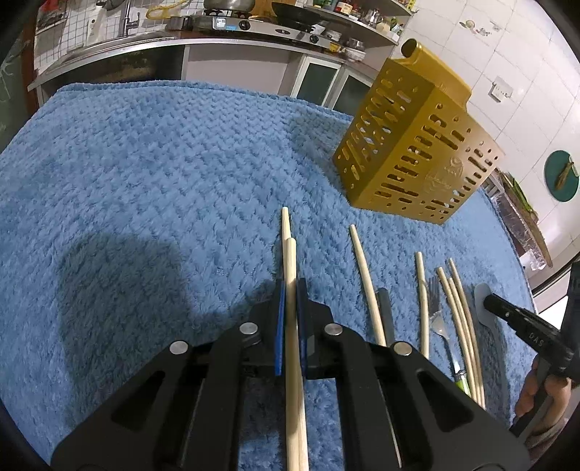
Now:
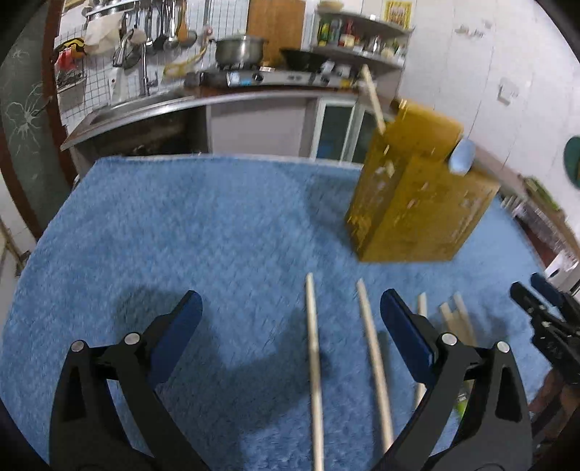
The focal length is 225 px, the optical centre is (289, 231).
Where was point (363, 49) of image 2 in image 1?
[359, 19]
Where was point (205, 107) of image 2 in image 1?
[183, 48]
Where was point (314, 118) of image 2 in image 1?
[296, 73]
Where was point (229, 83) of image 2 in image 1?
[214, 27]
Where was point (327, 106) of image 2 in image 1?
[311, 63]
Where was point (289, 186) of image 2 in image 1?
[270, 116]
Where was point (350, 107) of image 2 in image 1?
[334, 69]
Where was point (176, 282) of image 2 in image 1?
[118, 210]
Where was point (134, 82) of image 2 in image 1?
[114, 23]
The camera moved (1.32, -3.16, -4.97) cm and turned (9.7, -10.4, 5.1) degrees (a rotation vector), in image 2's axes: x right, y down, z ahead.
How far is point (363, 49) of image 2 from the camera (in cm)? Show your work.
Same point in image 1: (359, 19)
Lens distortion: too large to triangulate
Depth by eye: about 117.6 cm
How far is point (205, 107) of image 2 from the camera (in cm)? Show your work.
Same point in image 1: (183, 48)
Lens distortion: too large to triangulate
Depth by eye: about 74.5 cm
